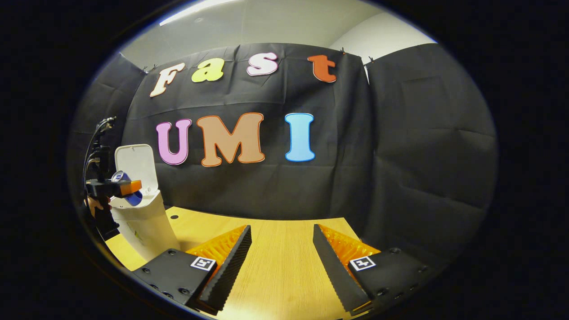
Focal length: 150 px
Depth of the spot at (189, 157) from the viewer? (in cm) Maybe 71.5 cm.
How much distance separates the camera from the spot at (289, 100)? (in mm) The depth is 729 mm.
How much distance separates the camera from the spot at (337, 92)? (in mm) Somewhere near 734 mm.
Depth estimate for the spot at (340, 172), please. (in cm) It's 75.7 cm away.
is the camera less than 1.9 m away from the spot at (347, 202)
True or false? True
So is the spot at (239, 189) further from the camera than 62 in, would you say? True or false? False
